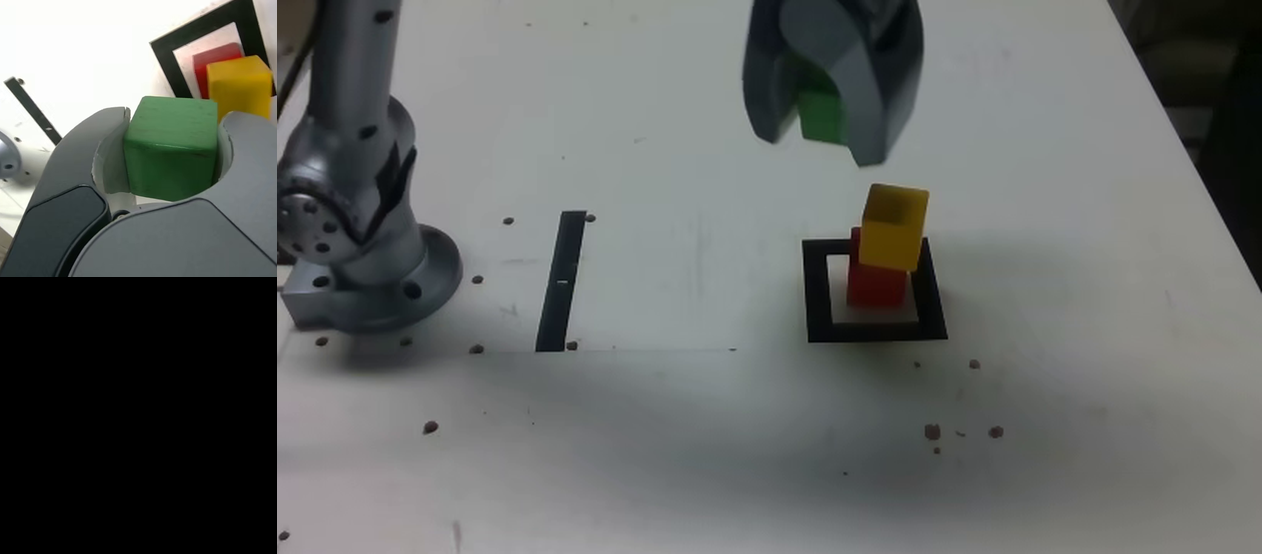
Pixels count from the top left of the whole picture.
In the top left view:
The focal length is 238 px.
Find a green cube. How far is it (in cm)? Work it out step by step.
Location: (171, 147)
Edge pixels: (124, 147), (217, 151)
Size in the image = sqrt((217 - 124)**2 + (151 - 147)**2) = 93 px
True size ~ 3.8 cm
Distance from the camera = focal length * true size / size in the image = 238 * 3.8 / 93 = 9.7 cm
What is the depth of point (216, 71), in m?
0.182
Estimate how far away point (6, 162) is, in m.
0.366
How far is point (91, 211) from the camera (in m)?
0.066
